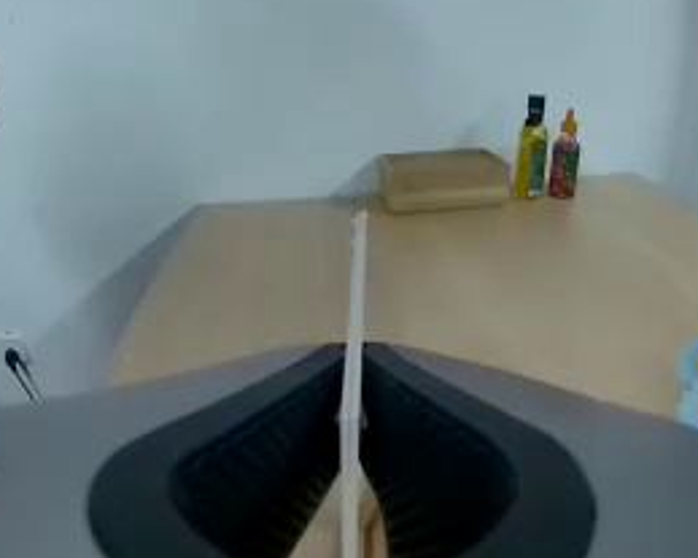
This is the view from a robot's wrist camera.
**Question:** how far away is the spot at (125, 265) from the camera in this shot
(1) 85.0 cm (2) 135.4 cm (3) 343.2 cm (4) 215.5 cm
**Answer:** (1) 85.0 cm

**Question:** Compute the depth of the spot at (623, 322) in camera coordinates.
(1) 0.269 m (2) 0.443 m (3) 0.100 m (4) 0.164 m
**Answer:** (2) 0.443 m

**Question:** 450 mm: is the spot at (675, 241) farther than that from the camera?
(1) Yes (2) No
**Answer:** (1) Yes

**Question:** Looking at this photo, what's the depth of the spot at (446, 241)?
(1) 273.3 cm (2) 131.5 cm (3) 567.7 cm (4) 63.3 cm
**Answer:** (4) 63.3 cm

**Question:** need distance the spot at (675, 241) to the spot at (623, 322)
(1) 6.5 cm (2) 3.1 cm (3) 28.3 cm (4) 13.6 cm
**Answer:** (3) 28.3 cm

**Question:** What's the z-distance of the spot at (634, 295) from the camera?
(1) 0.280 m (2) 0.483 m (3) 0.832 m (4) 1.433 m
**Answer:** (2) 0.483 m

